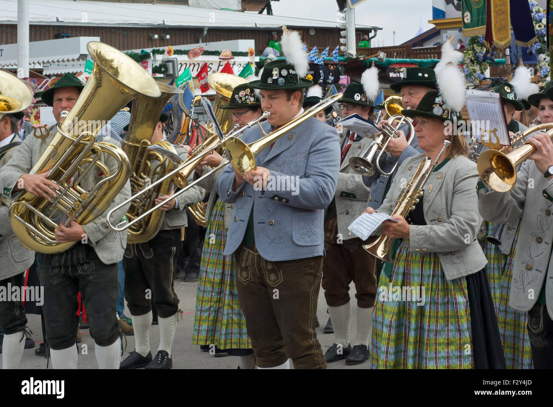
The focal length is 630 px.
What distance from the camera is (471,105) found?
3.01 metres

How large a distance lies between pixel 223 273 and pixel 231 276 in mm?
100

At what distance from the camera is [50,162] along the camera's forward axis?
387cm

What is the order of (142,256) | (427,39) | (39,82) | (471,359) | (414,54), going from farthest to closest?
(427,39)
(414,54)
(39,82)
(142,256)
(471,359)

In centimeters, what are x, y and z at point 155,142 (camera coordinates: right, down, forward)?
(-91, -46, 475)

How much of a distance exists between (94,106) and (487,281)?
2.47m

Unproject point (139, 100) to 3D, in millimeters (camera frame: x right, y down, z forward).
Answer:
(-996, -749, 4586)

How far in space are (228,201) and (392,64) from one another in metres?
14.3

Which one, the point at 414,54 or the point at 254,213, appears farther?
the point at 414,54

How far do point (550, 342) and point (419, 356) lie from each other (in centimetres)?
68

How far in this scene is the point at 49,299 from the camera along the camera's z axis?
3969 millimetres

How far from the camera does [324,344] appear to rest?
18.8 ft

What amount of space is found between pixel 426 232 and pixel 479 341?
2.14 ft

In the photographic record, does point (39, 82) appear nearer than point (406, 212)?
No

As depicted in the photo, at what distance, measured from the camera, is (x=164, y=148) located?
3.93 metres

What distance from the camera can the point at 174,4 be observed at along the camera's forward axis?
26.3m

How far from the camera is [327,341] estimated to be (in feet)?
19.0

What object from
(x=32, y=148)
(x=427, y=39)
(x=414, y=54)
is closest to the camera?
(x=32, y=148)

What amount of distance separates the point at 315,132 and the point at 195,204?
2.71 meters

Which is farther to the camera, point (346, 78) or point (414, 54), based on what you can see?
point (414, 54)

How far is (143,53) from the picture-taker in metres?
12.1

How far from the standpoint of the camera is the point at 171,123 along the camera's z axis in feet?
22.6

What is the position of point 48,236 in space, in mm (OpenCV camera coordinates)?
(-1415, 203, 3904)
